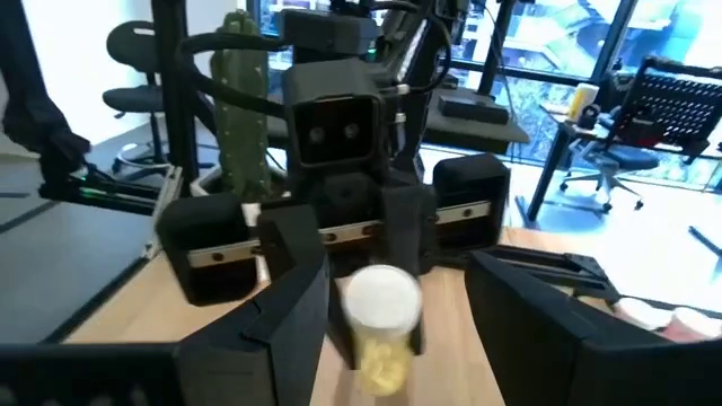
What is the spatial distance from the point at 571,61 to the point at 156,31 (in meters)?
3.675

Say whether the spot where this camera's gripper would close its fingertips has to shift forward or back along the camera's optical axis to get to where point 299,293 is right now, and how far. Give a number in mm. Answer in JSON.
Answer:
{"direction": "back", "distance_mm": 32}

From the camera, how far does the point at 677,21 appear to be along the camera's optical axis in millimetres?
3041

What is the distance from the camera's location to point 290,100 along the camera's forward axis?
0.555 feet

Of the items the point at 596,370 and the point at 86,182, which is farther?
the point at 86,182

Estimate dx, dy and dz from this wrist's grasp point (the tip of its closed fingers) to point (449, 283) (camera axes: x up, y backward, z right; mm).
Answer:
(-114, -489, 122)

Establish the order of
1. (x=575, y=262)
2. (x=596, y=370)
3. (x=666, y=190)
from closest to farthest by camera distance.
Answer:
(x=596, y=370) < (x=575, y=262) < (x=666, y=190)

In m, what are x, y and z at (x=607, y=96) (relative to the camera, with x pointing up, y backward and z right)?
(0.679, -2.309, 1.521)

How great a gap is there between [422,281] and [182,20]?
52.7 cm

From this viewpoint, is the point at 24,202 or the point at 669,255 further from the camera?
the point at 669,255

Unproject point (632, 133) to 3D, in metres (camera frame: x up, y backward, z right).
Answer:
(0.378, -1.972, 1.434)

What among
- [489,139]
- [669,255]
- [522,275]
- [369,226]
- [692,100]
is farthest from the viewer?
[669,255]

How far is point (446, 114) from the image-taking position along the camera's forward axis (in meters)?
0.999

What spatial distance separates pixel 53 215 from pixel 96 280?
70.7 centimetres

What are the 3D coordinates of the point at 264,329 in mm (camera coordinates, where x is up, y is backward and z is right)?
(-22, -62, -18)

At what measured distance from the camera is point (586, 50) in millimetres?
3244

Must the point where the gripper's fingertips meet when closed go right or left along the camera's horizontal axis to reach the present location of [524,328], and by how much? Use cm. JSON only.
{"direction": "right", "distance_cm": 2.1}

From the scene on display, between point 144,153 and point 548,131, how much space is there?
11.094 feet

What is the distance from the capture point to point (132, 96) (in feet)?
7.025

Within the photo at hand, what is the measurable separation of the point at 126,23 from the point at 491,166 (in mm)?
2703

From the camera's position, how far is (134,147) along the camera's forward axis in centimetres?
264.3

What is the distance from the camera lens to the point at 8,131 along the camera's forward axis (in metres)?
0.584

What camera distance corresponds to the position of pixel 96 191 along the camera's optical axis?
678 millimetres

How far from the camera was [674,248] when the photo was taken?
255.1 centimetres

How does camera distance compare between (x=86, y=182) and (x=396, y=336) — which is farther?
(x=86, y=182)

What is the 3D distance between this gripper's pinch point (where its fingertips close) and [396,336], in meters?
0.034

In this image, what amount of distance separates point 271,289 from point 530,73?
378.9 cm
